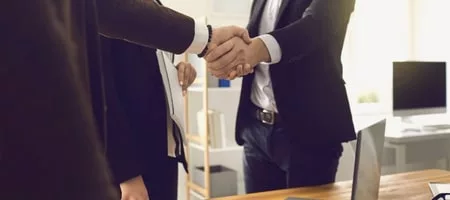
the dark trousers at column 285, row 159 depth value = 3.02m
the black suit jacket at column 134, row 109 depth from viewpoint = 2.60m
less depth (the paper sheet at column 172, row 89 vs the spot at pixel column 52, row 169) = the spot at pixel column 52, row 169
